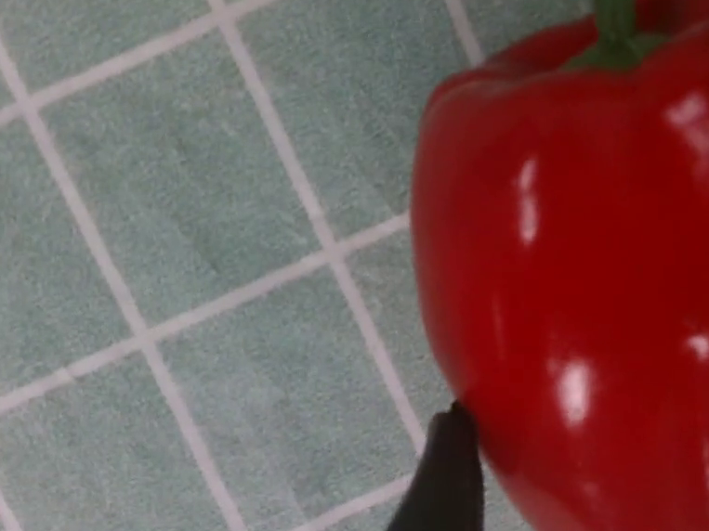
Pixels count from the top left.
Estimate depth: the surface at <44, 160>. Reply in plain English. The z-distance from the camera to the surface at <44, 160> is 0.161 m.
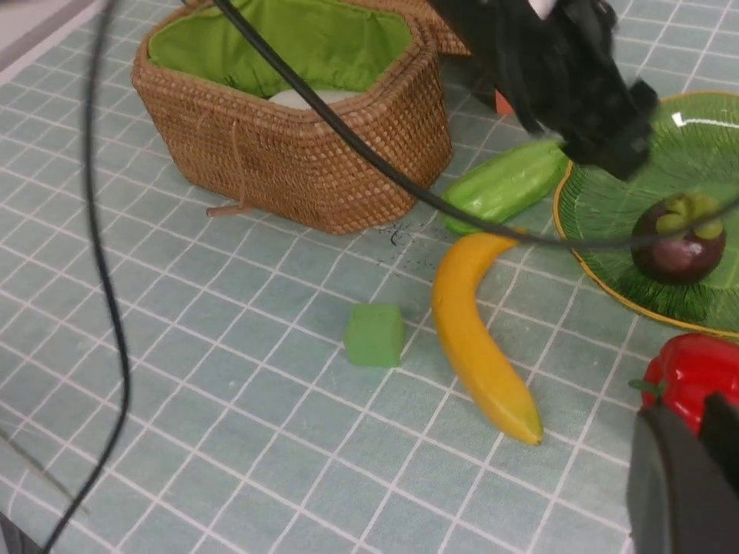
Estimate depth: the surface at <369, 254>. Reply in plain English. The z-distance from the camera to the surface at <369, 254> is 0.591 m.
